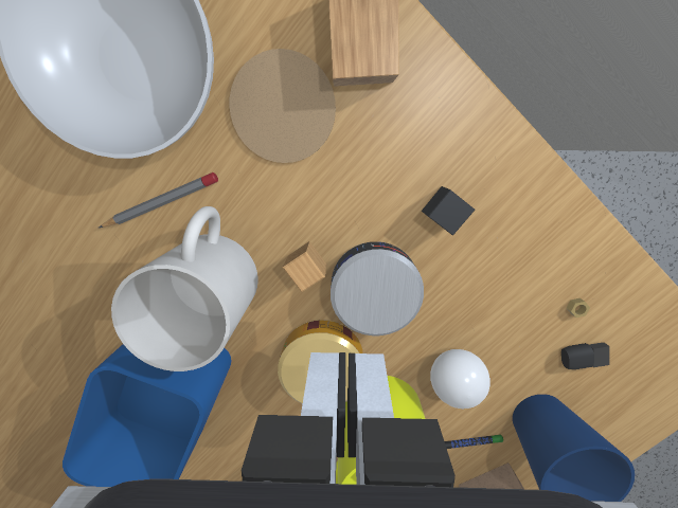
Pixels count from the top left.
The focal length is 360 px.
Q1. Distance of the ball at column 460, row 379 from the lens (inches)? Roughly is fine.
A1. 13 in

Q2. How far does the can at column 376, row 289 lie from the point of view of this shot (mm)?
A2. 317 mm

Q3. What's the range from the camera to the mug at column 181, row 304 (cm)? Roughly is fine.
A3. 35 cm

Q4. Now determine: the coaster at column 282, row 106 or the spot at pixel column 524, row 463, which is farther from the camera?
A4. The spot at pixel column 524, row 463

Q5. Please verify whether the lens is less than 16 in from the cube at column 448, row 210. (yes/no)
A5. Yes

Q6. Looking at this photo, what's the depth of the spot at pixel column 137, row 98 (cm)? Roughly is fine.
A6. 30 cm

